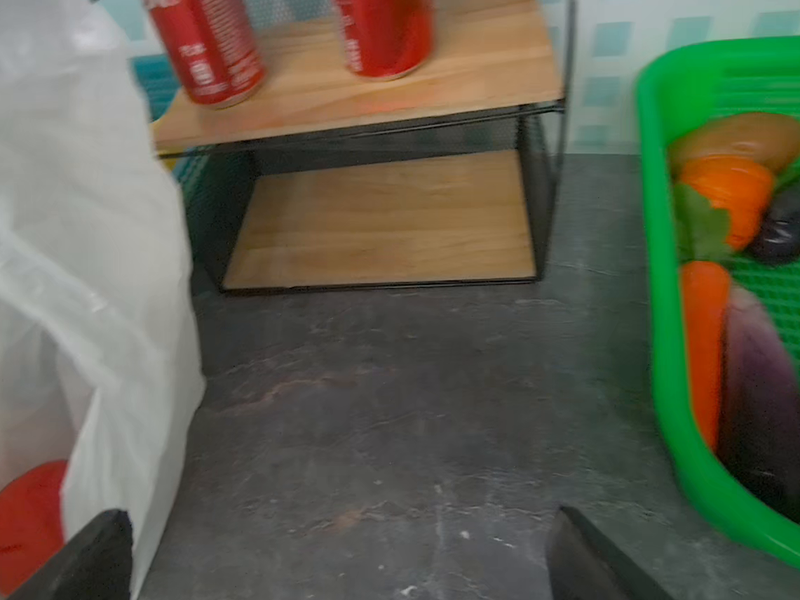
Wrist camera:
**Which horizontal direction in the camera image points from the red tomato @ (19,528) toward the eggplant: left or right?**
right

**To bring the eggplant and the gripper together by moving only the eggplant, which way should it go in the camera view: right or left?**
left

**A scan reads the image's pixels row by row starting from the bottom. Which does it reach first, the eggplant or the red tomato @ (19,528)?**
the red tomato

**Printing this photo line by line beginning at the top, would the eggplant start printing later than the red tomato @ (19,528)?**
no

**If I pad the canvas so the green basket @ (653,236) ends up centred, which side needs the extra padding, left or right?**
right

